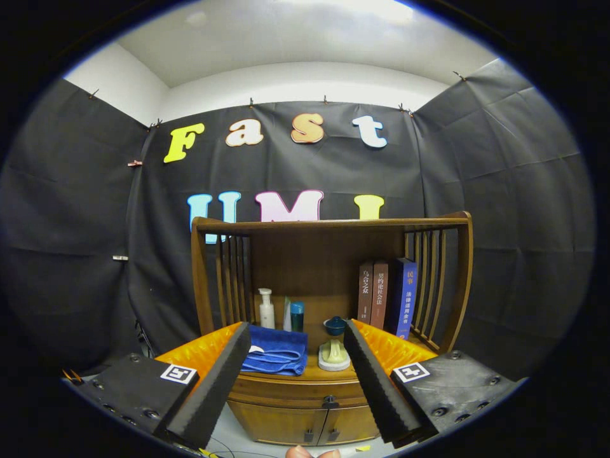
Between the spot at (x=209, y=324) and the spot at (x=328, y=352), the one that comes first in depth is the spot at (x=209, y=324).
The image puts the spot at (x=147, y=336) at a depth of 86.8 centimetres.
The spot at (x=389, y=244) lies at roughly 68.0 centimetres from the camera.
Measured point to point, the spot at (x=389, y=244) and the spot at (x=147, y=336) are 150.3 centimetres apart.
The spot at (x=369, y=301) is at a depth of 51.0 centimetres.
